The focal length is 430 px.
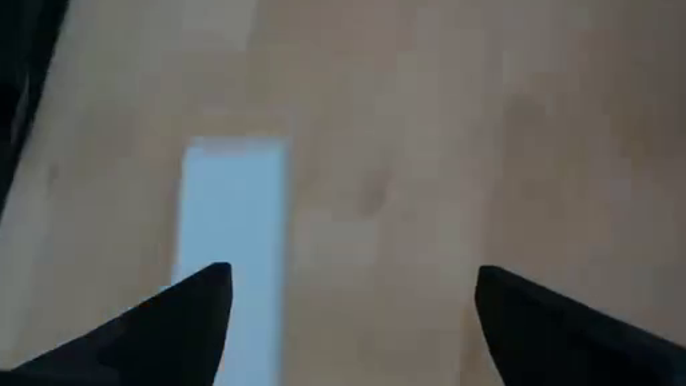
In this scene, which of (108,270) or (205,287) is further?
(108,270)

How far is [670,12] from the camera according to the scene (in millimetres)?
207

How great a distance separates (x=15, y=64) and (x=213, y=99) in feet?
0.438

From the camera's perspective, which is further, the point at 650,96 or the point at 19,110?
the point at 19,110

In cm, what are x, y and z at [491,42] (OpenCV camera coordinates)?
(7.1, -7.3, 21.5)

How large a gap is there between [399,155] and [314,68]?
6.4 centimetres

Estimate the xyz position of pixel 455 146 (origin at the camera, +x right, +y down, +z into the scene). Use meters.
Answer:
(0.052, -0.022, 0.208)

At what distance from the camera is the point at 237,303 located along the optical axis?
199 mm

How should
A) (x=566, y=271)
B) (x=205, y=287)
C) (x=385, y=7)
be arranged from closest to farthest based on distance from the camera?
(x=205, y=287), (x=566, y=271), (x=385, y=7)

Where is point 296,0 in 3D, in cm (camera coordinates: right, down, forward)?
(-2.6, -10.4, 23.6)

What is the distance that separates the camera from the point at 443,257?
198 millimetres

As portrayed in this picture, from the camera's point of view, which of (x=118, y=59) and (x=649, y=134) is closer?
(x=649, y=134)

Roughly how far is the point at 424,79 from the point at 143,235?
163 mm

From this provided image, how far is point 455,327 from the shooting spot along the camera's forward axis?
0.624ft

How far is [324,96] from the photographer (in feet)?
0.729

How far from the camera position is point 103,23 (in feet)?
0.829

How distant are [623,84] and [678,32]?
3.3 cm

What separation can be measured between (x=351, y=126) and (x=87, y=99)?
6.13 inches

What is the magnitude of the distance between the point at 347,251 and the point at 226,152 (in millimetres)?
80

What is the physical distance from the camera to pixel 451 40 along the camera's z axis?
21.8cm

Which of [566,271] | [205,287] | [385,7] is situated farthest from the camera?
[385,7]

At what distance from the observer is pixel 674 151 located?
19.6 cm

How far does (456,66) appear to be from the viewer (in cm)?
21.6
